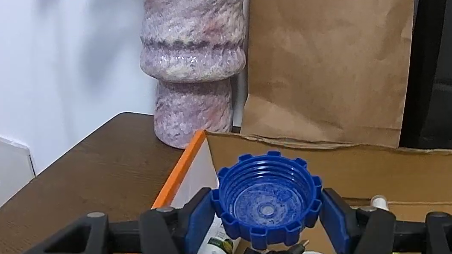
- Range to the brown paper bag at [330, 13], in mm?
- around 362 mm
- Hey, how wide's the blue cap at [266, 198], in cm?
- around 4.9 cm
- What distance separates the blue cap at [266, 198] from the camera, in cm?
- around 15.3 cm
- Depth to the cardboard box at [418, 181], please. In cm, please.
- around 30.9 cm
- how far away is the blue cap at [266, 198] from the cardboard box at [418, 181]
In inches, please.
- around 8.9 in
